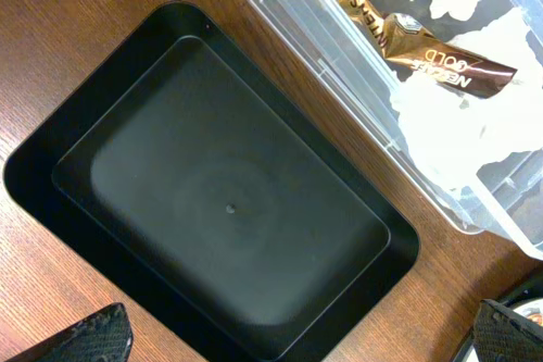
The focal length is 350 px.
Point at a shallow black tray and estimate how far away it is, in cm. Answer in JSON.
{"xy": [177, 172], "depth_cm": 29.1}
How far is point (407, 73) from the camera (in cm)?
29.2
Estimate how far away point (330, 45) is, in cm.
25.5
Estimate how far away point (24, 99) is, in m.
0.273
